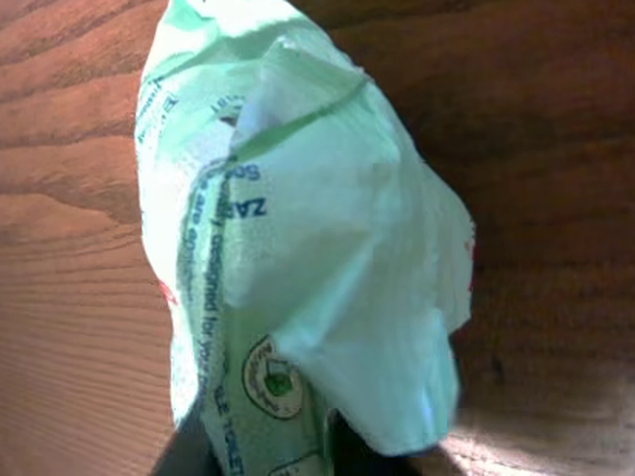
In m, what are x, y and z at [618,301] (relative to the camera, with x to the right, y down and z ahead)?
(0.041, 0.009, 0.072)

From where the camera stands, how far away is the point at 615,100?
0.214ft

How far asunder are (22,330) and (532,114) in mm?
186

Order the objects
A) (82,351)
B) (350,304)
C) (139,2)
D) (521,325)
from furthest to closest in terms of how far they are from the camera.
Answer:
(82,351)
(139,2)
(521,325)
(350,304)

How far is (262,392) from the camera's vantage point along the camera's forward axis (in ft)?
0.20

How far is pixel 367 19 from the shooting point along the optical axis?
0.256ft

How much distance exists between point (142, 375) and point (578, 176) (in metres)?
0.12

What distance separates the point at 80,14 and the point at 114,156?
33 mm

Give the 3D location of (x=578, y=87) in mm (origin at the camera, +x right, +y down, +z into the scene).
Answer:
(33, -19, 67)

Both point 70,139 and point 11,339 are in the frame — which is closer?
point 70,139

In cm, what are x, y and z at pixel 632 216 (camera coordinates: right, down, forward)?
(4.0, -0.3, 6.8)

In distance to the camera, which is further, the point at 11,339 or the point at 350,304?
the point at 11,339

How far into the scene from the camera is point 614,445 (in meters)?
0.08

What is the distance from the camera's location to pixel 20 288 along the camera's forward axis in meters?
0.17

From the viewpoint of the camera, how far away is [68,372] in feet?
0.55

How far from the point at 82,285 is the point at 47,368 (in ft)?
0.18

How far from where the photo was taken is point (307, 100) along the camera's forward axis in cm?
6.1

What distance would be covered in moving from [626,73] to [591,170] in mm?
12

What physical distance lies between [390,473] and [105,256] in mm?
103

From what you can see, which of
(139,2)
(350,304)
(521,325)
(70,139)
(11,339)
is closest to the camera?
(350,304)

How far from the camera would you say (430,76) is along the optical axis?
0.08 meters

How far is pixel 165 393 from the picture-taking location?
0.458 feet
